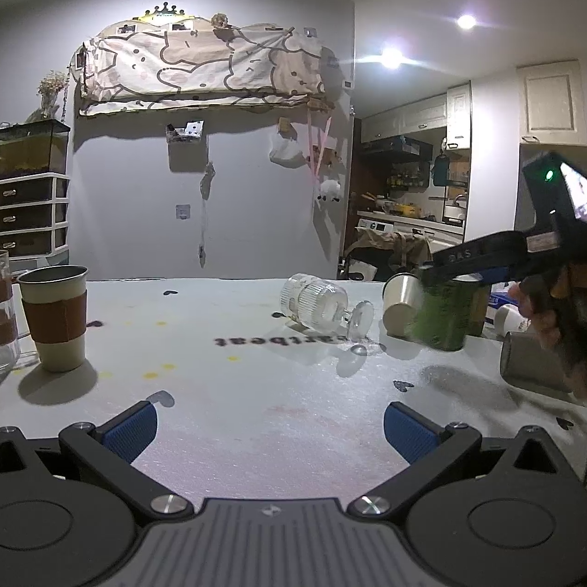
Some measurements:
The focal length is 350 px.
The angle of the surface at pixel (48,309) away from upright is 4 deg.
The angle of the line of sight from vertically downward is 75 deg.
